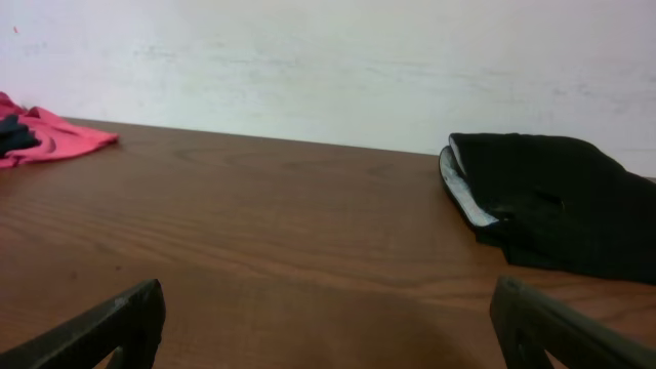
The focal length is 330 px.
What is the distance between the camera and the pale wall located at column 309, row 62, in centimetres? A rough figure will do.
I'd estimate 57 cm.
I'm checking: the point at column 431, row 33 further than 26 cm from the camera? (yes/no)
yes
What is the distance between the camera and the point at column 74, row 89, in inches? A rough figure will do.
About 26 in.
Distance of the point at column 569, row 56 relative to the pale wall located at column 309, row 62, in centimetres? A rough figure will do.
roughly 40 cm
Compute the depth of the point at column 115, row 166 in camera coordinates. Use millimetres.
It's 517 mm away.
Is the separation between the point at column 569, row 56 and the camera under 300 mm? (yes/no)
no
